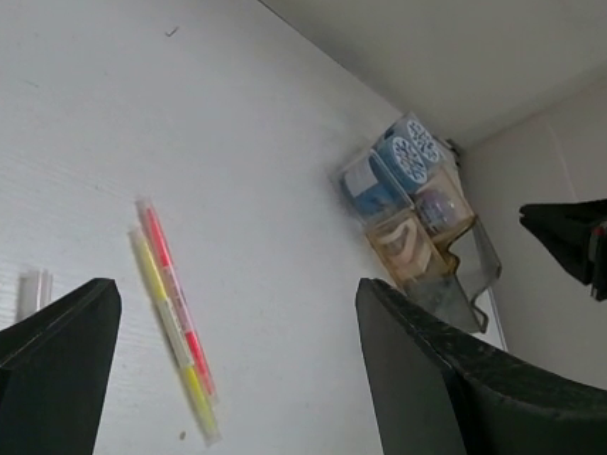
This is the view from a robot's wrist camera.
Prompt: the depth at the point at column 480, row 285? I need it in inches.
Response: I'd say 27.3 inches.

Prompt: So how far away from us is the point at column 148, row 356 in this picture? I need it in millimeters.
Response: Depth: 346 millimeters.

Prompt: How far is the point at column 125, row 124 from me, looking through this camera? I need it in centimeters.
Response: 40.6 centimeters.

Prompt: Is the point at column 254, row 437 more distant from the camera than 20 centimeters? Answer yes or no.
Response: Yes

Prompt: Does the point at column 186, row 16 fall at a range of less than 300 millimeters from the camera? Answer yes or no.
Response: No

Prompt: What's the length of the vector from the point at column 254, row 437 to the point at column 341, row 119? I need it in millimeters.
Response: Close to 417 millimeters.

